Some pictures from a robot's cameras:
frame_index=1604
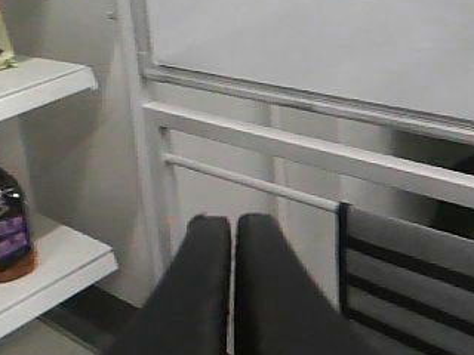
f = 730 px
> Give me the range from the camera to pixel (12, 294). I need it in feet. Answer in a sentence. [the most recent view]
The scene depth at pixel (12, 294) is 4.1 feet.
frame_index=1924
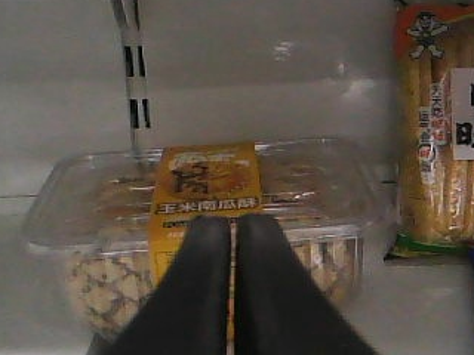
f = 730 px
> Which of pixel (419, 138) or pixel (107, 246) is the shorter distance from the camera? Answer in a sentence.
Comparing pixel (419, 138) with pixel (107, 246), the nearer to the camera is pixel (107, 246).
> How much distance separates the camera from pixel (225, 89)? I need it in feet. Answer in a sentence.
In this image, the depth of pixel (225, 89) is roughly 2.1 feet.
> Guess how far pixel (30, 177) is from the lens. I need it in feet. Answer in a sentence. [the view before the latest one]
Seen from the camera, pixel (30, 177) lies at a depth of 5.2 feet.
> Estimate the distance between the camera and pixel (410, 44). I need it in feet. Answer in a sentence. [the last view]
Along the camera's viewing axis, pixel (410, 44) is 1.9 feet out.
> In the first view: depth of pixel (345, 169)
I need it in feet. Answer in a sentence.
The camera sees pixel (345, 169) at a depth of 2.7 feet.
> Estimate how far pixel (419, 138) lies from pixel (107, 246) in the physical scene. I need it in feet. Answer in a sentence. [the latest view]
From pixel (107, 246) to pixel (419, 138) it is 0.9 feet.
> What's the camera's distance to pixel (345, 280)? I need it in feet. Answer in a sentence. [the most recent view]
By my estimate, pixel (345, 280) is 1.7 feet from the camera.
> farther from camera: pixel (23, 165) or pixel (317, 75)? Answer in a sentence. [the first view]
From the camera's viewpoint, the farther of pixel (23, 165) and pixel (317, 75) is pixel (23, 165).
